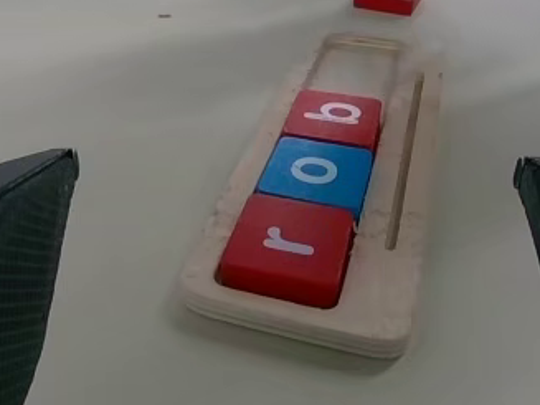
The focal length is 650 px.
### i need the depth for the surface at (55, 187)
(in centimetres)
9.5 cm, roughly.

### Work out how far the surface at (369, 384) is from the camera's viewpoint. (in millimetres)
Its depth is about 176 mm.

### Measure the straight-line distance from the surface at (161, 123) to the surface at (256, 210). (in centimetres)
Roughly 7.9 cm in a straight line.

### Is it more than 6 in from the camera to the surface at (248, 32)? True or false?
true

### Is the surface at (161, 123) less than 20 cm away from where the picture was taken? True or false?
false

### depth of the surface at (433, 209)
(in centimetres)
Around 22.7 cm.

